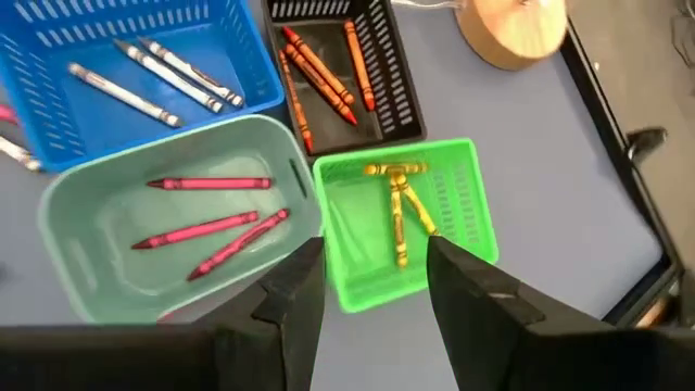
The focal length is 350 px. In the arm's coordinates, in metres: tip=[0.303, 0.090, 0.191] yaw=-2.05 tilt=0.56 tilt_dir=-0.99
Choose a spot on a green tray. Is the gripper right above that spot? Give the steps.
Green tray: at (402, 217)
Going straight down, the gripper lands at: (287, 243)
Error right in the picture ≈ 0.102 m
Error up in the picture ≈ 0.024 m
Picture right, in the arm's axes = (cos(yaw), sin(yaw)) = (cos(-2.05), sin(-2.05)) = (-0.461, -0.887)
Picture up, in the arm's axes = (-sin(yaw), cos(yaw)) = (0.887, -0.461)
Move = error right · picture right + error up · picture up = 0.102 · (-0.461, -0.887) + 0.024 · (0.887, -0.461) = (-0.026, -0.102) m
Goal = tip + move = (0.303, 0.090) + (-0.026, -0.102) = (0.277, -0.012) m
Length of the move = √((-0.026)² + (-0.102)²) = 0.105 m
Lined up (within 0.02 m)? 0.105 ≥ 0.02, so no
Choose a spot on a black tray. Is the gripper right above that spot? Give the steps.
Black tray: at (338, 65)
Going straight down, the gripper lands at: (287, 243)
Error right in the picture ≈ 0.044 m
Error up in the picture ≈ 0.168 m
Picture right, in the arm's axes = (cos(yaw), sin(yaw)) = (cos(-2.05), sin(-2.05)) = (-0.461, -0.887)
Picture up, in the arm's axes = (-sin(yaw), cos(yaw)) = (0.887, -0.461)
Move = error right · picture right + error up · picture up = 0.044 · (-0.461, -0.887) + 0.168 · (0.887, -0.461) = (0.129, -0.116) m
Goal = tip + move = (0.303, 0.090) + (0.129, -0.116) = (0.432, -0.026) m
Length of the move = √(0.129² + (-0.116)²) = 0.173 m
Lined up (within 0.02 m)? 0.173 ≥ 0.02, so no
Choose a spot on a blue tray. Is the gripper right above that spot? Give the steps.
Blue tray: at (141, 65)
Going straight down, the gripper lands at: (287, 243)
Error right in the picture ≈ -0.118 m
Error up in the picture ≈ 0.137 m
Picture right, in the arm's axes = (cos(yaw), sin(yaw)) = (cos(-2.05), sin(-2.05)) = (-0.461, -0.887)
Picture up, in the arm's axes = (-sin(yaw), cos(yaw)) = (0.887, -0.461)
Move = error right · picture right + error up · picture up = -0.118 · (-0.461, -0.887) + 0.137 · (0.887, -0.461) = (0.176, 0.042) m
Goal = tip + move = (0.303, 0.090) + (0.176, 0.042) = (0.479, 0.132) m
Length of the move = √(0.176² + 0.042²) = 0.181 m
Lined up (within 0.02 m)? 0.181 ≥ 0.02, so no
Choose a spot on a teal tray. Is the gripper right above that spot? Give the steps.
Teal tray: at (173, 217)
Going straight down, the gripper lands at: (287, 243)
Error right in the picture ≈ -0.089 m
Error up in the picture ≈ 0.019 m
Picture right, in the arm's axes = (cos(yaw), sin(yaw)) = (cos(-2.05), sin(-2.05)) = (-0.461, -0.887)
Picture up, in the arm's axes = (-sin(yaw), cos(yaw)) = (0.887, -0.461)
Move = error right · picture right + error up · picture up = -0.089 · (-0.461, -0.887) + 0.019 · (0.887, -0.461) = (0.058, 0.070) m
Goal = tip + move = (0.303, 0.090) + (0.058, 0.070) = (0.361, 0.160) m
Length of the move = √(0.058² + 0.070²) = 0.091 m
Lined up (within 0.02 m)? 0.091 ≥ 0.02, so no
